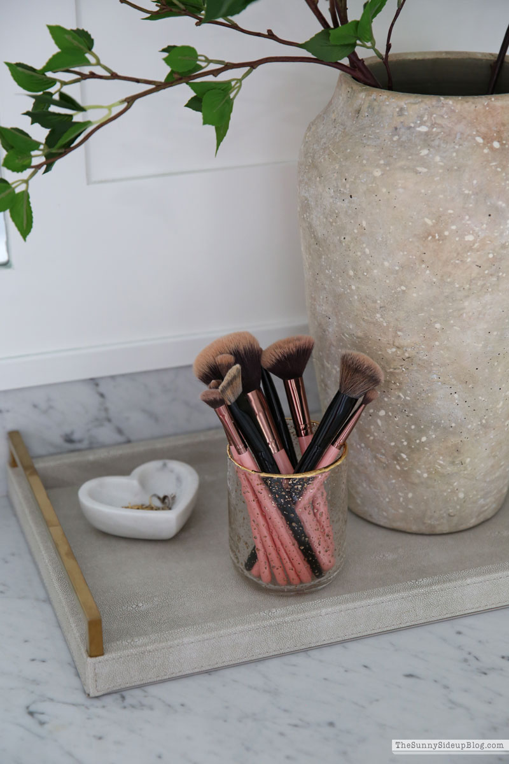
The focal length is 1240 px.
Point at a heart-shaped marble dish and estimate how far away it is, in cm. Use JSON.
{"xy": [140, 491], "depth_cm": 103.3}
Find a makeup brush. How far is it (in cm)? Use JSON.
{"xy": [278, 491], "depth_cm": 88.7}
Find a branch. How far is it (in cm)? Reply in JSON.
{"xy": [183, 81], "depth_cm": 83.0}
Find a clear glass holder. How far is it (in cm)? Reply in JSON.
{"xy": [288, 524], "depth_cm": 90.0}
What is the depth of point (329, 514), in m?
0.918
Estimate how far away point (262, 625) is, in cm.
88.3
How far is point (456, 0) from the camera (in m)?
1.069
